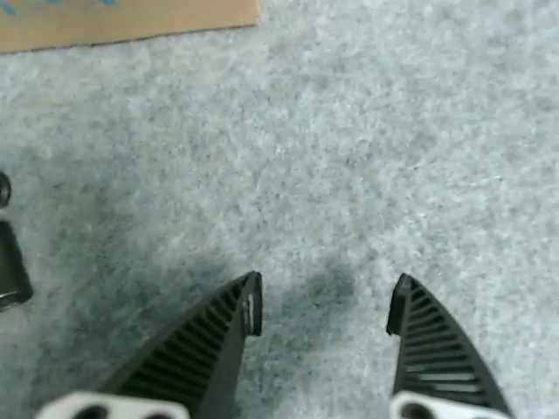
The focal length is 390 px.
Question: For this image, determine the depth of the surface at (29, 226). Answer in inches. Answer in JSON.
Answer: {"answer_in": 6.6}

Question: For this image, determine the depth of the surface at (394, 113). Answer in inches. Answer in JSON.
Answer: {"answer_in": 6.5}

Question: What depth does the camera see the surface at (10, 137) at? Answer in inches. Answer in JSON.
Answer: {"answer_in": 7.1}

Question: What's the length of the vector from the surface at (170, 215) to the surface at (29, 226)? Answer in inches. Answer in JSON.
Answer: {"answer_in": 2.4}

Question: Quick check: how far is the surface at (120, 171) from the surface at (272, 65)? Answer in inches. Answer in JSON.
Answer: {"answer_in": 3.2}

